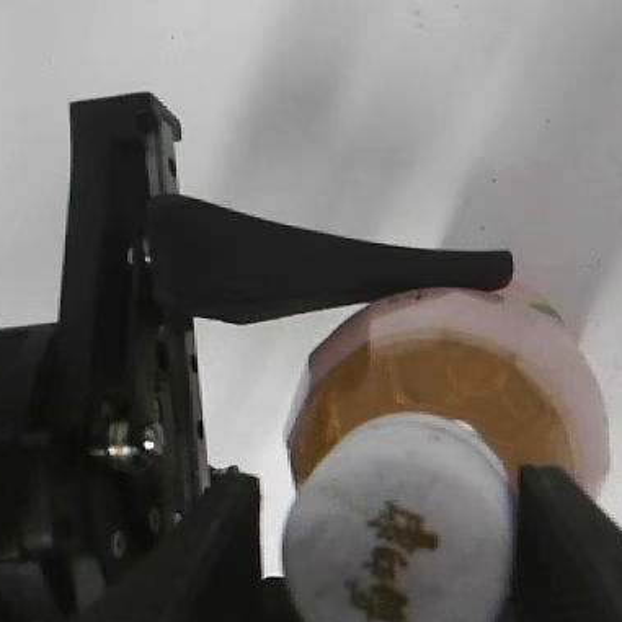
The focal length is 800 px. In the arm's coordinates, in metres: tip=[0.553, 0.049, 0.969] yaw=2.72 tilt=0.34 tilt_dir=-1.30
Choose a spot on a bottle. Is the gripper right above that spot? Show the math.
Bottle: pixel (443, 390)
Spot straight below the gripper: (389, 529)
Gap right in the picture ≈ 0.006 m
Gap up in the picture ≈ 0.018 m
Picture right, in the arm's axes = (cos(yaw), sin(yaw)) = (cos(2.72), sin(2.72)) = (-0.912, 0.409)
Picture up, in the arm's axes = (-sin(yaw), cos(yaw)) = (-0.409, -0.912)
Move = gap right * picture right + gap up * picture up = 0.006 * (-0.912, 0.409) + 0.018 * (-0.409, -0.912) = (-0.013, -0.014) m
Goal = tip + move = (0.553, 0.049) + (-0.013, -0.014) = (0.540, 0.035) m
Length of the move = sqrt((-0.013)^2 + (-0.014)^2) = 0.019 m
Lined up (within 0.02 m)? 0.019 < 0.02, so yes
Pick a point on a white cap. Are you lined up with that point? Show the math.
White cap: pixel (399, 531)
Spot straight below the gripper: (389, 529)
Gap right in the picture ≈ 0.006 m
Gap up in the picture ≈ 0.009 m
Picture right, in the arm's axes = (cos(yaw), sin(yaw)) = (cos(2.72), sin(2.72)) = (-0.912, 0.409)
Picture up, in the arm's axes = (-sin(yaw), cos(yaw)) = (-0.409, -0.912)
Move = gap right * picture right + gap up * picture up = 0.006 * (-0.912, 0.409) + 0.009 * (-0.409, -0.912) = (-0.009, -0.006) m
Goal = tip + move = (0.553, 0.049) + (-0.009, -0.006) = (0.544, 0.043) m
Length of the move = sqrt((-0.009)^2 + (-0.006)^2) = 0.011 m
Lined up (within 0.02 m)? 0.011 < 0.02, so yes
